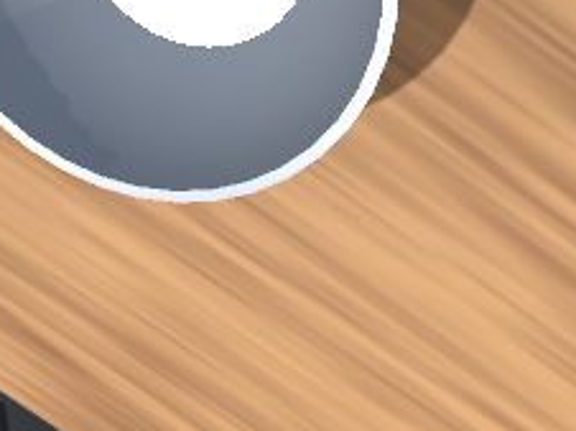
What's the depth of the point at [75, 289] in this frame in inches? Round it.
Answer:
13
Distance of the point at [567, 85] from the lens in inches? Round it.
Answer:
10
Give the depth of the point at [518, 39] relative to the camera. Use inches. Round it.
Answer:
10
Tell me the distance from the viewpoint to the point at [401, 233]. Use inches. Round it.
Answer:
11
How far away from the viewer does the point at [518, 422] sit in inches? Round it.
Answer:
12
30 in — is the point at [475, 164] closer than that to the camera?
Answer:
yep
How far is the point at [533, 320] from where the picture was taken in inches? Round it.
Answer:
11
